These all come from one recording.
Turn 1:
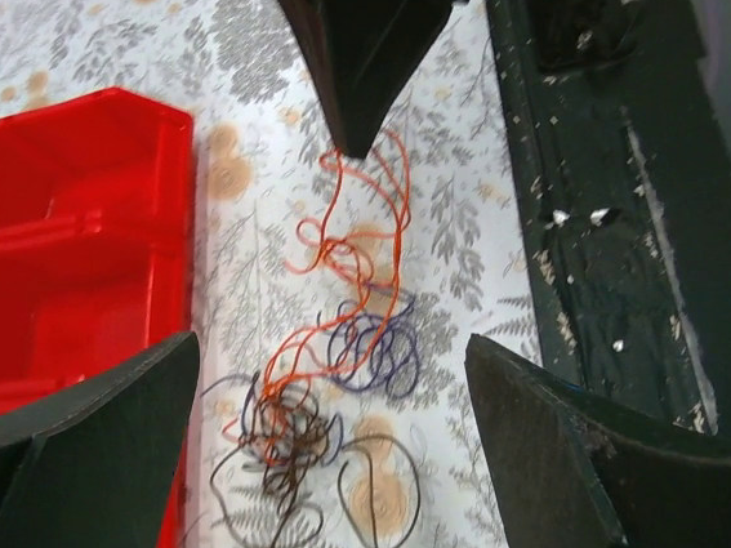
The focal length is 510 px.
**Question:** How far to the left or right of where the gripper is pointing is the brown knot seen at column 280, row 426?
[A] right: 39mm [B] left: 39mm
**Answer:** [B] left: 39mm

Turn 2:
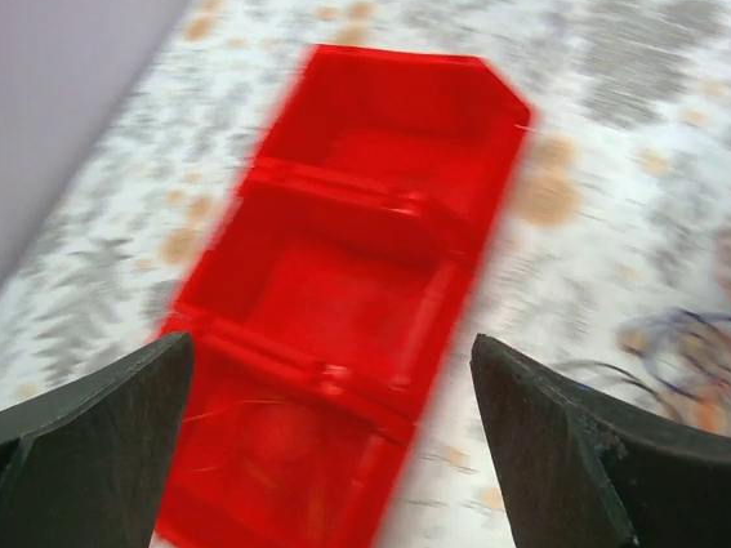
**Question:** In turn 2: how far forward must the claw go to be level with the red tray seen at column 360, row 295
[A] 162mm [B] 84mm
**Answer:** [A] 162mm

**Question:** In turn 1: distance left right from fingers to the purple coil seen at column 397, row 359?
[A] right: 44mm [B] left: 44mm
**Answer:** [A] right: 44mm

